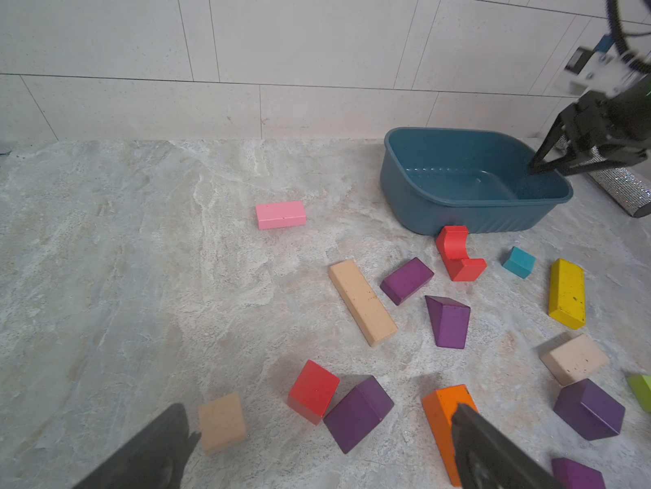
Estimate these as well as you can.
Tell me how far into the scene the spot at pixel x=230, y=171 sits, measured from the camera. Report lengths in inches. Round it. around 16 inches
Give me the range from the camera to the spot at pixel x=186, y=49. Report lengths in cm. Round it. around 38 centimeters
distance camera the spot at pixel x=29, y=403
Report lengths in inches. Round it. around 8 inches
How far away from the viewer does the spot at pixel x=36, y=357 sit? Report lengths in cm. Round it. around 22 centimeters
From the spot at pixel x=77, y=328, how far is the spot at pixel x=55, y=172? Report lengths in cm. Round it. around 24 centimeters
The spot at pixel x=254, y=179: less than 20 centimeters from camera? no
